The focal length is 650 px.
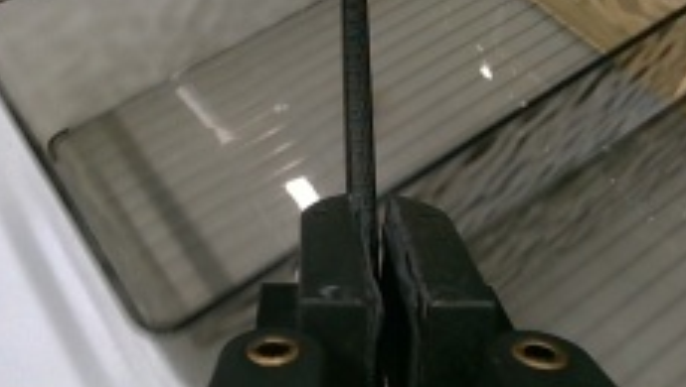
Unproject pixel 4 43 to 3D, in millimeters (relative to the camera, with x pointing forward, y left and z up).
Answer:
(243, 131, 58)

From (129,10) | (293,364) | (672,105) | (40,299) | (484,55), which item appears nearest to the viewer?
(293,364)

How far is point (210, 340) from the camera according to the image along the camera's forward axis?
169 millimetres

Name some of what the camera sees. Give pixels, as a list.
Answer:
- black chopstick (356, 52)

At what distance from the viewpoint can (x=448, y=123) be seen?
0.29 meters

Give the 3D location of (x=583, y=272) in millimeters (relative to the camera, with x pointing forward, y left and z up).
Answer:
(253, -91, -30)

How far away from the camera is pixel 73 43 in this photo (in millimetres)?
265

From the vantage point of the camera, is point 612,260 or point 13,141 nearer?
point 612,260

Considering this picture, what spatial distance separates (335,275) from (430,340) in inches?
0.55

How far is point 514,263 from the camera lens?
0.23 metres

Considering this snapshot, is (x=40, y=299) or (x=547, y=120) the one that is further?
(x=40, y=299)

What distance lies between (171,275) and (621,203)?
17.9 centimetres

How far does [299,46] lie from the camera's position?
0.32 metres

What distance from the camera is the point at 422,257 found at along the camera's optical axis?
0.273 feet

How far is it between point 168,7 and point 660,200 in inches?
8.81

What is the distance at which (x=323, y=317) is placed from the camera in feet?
0.24

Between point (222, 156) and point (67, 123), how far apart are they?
7.5cm

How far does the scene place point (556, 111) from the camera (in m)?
0.22
